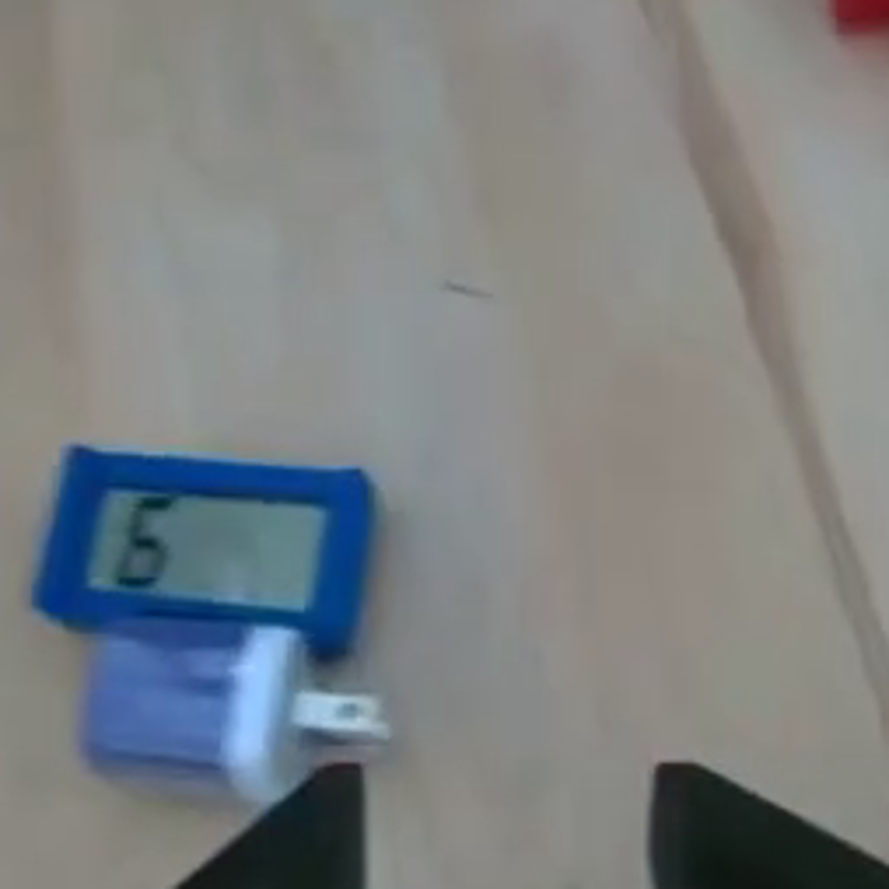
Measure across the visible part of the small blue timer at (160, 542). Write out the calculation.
Physical size ≈ 6.2 cm
Endpoints: (51, 530), (364, 566)
Apparent size = √((364 - 51)² + (566 - 530)²) = 315 px
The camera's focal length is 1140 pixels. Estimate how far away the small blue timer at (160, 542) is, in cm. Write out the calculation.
Distance = focal length · physical size / apparent size = 1140 · 6.2 / 315 = 22.4 cm
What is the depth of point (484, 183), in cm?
25.0
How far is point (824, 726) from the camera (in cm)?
20.5
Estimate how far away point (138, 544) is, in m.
0.22
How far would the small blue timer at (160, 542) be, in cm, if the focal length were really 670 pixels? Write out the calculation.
Distance = focal length · physical size / apparent size = 670 · 6.2 / 315 = 13.2 cm
